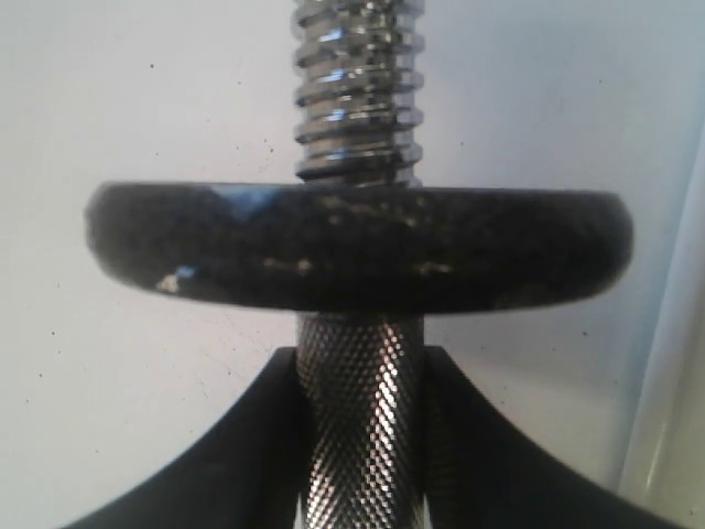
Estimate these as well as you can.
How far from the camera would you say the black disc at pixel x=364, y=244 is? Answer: 6.3 centimetres
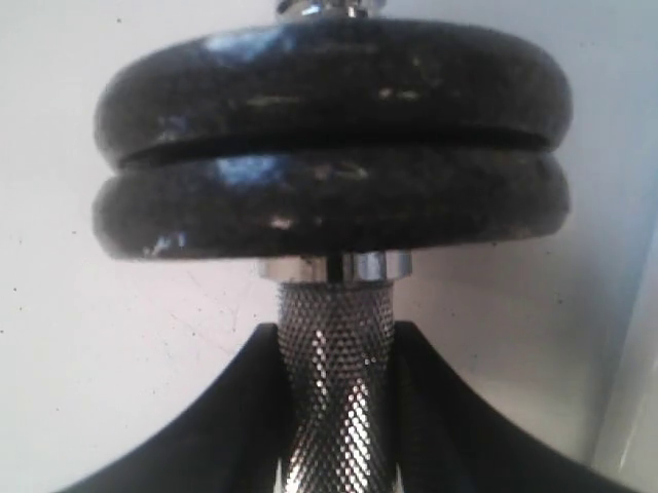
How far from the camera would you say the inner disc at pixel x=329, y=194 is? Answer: 5.8 centimetres
